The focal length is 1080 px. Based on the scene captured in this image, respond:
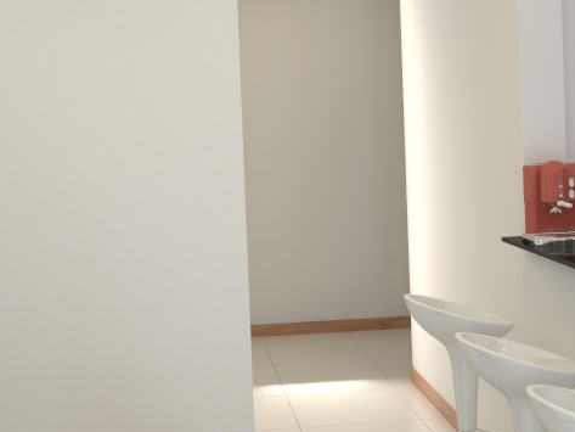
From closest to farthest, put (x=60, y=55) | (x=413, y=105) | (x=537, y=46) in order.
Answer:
(x=537, y=46)
(x=60, y=55)
(x=413, y=105)

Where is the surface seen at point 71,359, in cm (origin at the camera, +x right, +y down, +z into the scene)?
(-101, 67, 506)

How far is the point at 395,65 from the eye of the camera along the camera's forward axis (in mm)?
8567

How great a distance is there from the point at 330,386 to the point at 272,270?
175 centimetres

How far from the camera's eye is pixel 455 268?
5.86m

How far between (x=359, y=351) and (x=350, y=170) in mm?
1479

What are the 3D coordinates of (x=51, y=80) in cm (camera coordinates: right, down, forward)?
(-109, -62, 493)

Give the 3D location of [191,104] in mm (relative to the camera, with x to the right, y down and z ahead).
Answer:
(-449, -524, 5008)

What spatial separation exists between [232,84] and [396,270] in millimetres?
4015

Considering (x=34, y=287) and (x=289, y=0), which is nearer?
(x=34, y=287)

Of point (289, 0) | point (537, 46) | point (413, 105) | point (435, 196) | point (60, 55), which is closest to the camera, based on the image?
point (537, 46)

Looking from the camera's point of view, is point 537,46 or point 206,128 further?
point 206,128

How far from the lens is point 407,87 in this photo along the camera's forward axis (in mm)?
6761

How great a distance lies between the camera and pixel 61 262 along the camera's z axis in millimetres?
5011

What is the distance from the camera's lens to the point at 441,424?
241 inches

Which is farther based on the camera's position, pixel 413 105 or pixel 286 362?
pixel 286 362

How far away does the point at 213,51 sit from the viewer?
500 cm

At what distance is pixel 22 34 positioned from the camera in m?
4.89

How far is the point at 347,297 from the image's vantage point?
8705 millimetres

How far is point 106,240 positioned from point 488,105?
1907 mm

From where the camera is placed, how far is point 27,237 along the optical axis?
4.98 m

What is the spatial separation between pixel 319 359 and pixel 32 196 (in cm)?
334

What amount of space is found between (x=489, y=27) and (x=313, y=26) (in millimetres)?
3599
